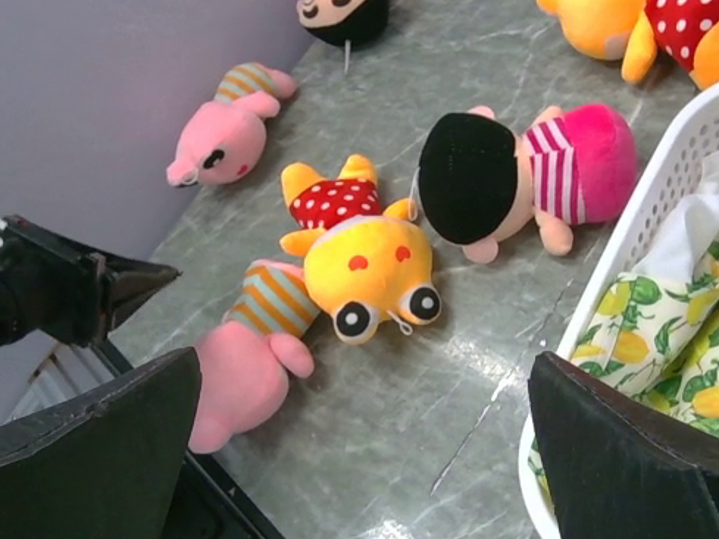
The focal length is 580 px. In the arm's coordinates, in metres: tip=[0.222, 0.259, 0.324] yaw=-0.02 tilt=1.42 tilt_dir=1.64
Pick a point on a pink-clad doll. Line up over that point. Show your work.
Pink-clad doll: pixel (565, 175)
Going straight down, the gripper lands at: (596, 522)
Gap right in the image ≈ 0.030 m (measured parallel to the ground, though from here the point appears left of the landing spot)
Gap up in the image ≈ 0.241 m
Image right, in the arm's axes = (cos(yaw), sin(yaw)) = (cos(-0.02), sin(-0.02)) = (1.000, -0.020)
Image up, in the arm's axes = (-sin(yaw), cos(yaw)) = (0.020, 1.000)
Move = gap right × image right + gap up × image up = 0.030 × (1.000, -0.020) + 0.241 × (0.020, 1.000) = (0.035, 0.240) m
Target = tip + move = (0.222, 0.259) + (0.035, 0.240) = (0.257, 0.499) m
Distance to move = √(0.035² + 0.240²) = 0.243 m
Lined up already (within 0.02 m)? 0.243 ≥ 0.02, so no
